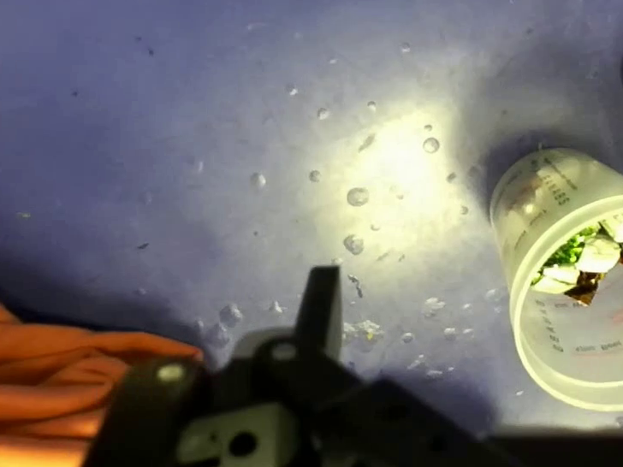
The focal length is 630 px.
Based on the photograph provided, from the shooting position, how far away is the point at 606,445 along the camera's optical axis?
0.296 ft

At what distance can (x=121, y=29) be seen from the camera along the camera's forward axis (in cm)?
30.2

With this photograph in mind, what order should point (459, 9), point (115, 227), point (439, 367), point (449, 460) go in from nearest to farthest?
point (449, 460), point (459, 9), point (115, 227), point (439, 367)

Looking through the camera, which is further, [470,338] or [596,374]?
[470,338]

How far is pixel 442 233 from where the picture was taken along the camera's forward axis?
0.33 m

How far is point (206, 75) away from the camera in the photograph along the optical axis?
1.009 ft

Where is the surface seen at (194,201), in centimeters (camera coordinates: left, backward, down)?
(5.9, -33.4, -1.7)

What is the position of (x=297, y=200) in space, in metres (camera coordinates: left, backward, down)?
(0.007, -0.331, -0.017)

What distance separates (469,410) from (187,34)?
267mm

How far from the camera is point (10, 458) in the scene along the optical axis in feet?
0.94

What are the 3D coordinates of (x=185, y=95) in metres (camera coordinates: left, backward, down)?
(0.060, -0.312, -0.067)

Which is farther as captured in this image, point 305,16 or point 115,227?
point 115,227

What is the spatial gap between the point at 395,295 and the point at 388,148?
8.6 cm

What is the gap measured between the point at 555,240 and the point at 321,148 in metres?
0.14

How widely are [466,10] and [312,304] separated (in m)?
0.20

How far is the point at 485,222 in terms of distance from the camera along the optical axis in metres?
0.33

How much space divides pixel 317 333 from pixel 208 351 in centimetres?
25.6

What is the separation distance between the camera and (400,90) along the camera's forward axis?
30.4 centimetres

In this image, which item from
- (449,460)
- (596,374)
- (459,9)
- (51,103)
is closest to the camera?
(449,460)

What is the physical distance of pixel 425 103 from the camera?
12.02 inches

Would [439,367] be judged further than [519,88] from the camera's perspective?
Yes

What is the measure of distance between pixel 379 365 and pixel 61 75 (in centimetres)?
22.7

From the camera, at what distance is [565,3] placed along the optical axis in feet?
0.93
